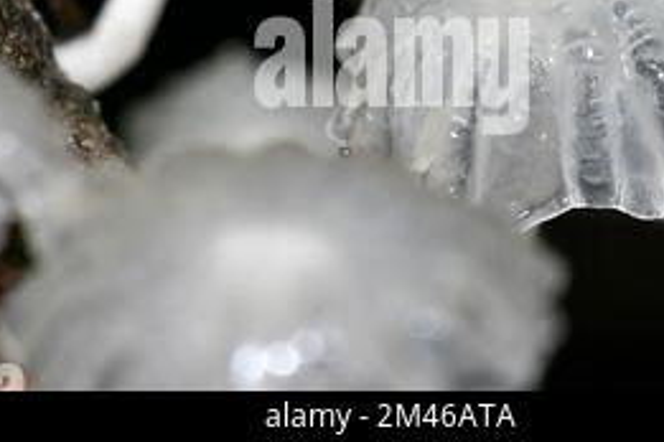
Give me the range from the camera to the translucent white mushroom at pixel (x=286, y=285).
4.9 cm
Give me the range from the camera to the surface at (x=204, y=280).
4.9 cm
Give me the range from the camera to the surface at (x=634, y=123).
5.9 cm
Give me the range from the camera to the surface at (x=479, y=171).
6.0 cm
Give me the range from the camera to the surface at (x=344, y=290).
4.9 cm
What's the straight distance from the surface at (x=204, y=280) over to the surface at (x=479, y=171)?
1.2 cm
